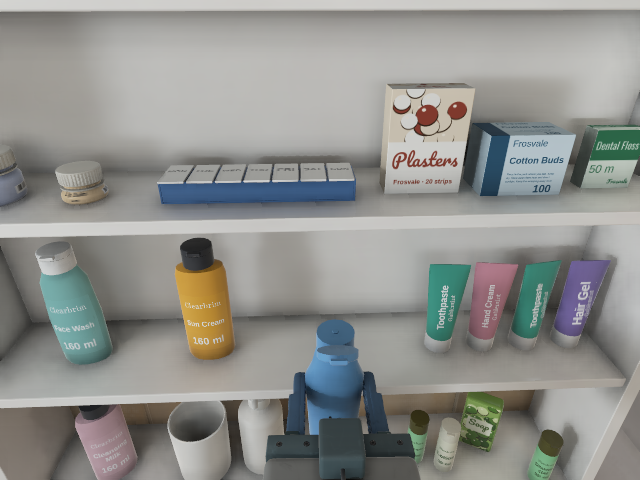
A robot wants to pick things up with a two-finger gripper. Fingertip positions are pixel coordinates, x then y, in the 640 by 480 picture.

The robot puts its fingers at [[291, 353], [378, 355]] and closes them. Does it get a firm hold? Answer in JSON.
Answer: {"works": true}

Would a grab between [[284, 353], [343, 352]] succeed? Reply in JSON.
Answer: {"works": false, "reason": "finger_hits_object"}

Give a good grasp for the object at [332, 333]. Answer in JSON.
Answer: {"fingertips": [[305, 360], [367, 358]]}

